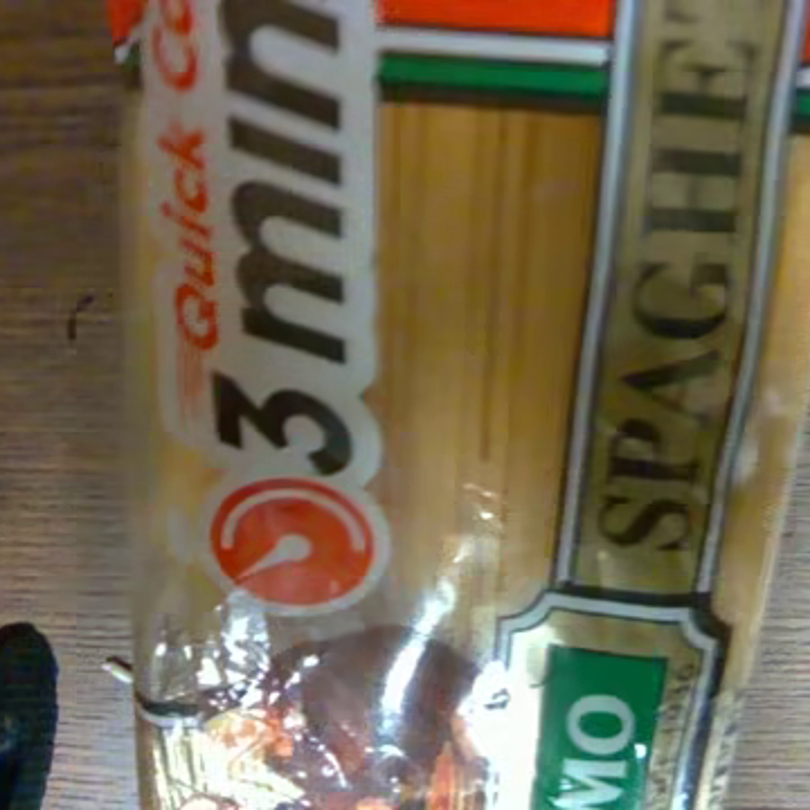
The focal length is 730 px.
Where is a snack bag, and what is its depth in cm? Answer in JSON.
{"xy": [487, 203], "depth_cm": 6.5}
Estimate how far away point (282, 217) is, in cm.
6.5
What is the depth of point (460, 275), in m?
0.067
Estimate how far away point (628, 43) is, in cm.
6.1
